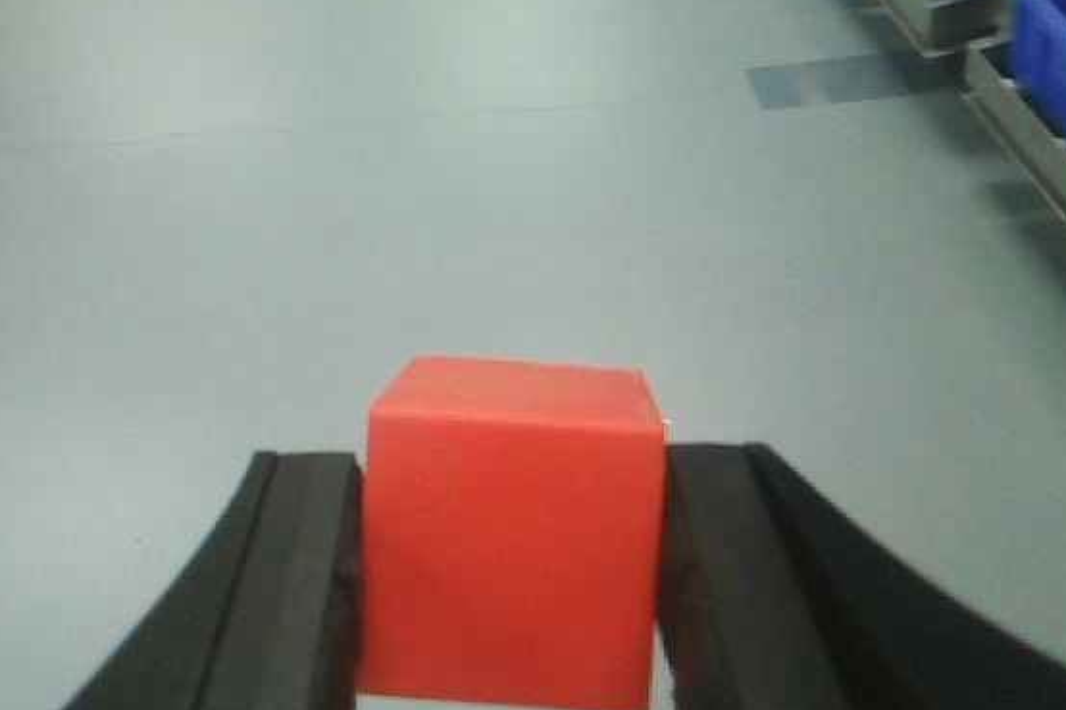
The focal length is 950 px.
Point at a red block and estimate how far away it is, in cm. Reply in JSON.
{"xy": [514, 497], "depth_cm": 12.2}
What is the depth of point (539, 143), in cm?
170.1
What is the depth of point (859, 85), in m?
1.75
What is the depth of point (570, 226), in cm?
154.1
